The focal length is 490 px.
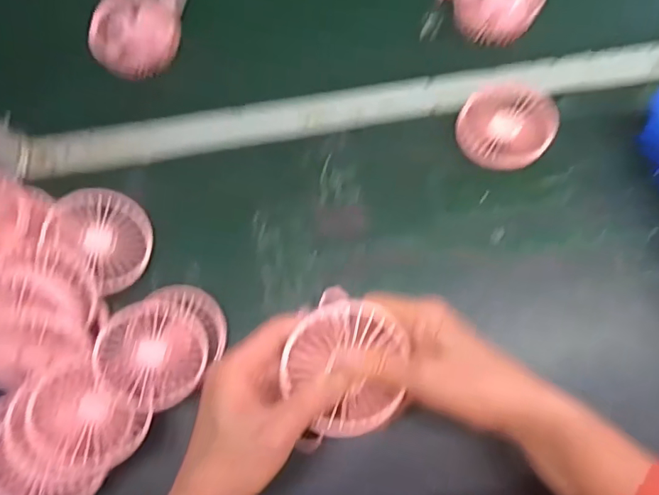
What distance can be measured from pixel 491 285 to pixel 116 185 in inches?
14.35

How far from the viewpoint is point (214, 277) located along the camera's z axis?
46.1cm

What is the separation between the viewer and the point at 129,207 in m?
0.467

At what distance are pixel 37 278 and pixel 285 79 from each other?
72.7cm

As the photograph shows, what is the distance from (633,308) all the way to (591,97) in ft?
0.675

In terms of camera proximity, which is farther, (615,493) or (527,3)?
(527,3)

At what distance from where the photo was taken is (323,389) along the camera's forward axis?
1.015 feet

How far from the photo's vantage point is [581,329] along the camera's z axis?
41.8 cm

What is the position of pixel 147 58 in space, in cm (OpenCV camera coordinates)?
(-19.6, -20.3, 55.6)

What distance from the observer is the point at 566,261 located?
0.436 metres

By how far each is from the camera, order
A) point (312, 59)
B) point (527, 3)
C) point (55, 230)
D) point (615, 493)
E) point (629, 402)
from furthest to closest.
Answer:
point (312, 59), point (527, 3), point (55, 230), point (629, 402), point (615, 493)

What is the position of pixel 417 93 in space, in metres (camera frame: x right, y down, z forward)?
(0.093, -0.160, 0.517)

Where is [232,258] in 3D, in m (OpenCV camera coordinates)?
(-0.091, 0.011, 0.466)

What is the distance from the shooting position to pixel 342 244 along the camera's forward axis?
45.8cm

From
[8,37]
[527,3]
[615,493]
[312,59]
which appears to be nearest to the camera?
[615,493]

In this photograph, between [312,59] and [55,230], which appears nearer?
[55,230]

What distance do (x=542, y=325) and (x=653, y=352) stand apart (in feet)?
0.321

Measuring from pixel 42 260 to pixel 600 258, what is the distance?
49.1 cm

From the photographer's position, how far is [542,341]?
41.7 centimetres

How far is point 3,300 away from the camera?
0.403m

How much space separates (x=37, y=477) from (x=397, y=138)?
415 mm

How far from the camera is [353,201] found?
1.550ft
